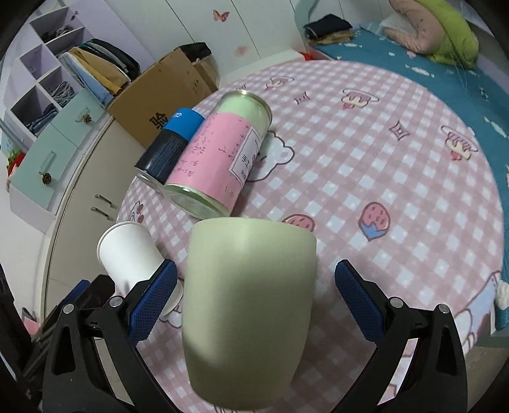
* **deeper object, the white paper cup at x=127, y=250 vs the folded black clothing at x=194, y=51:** the folded black clothing
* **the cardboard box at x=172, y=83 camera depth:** 72.7cm
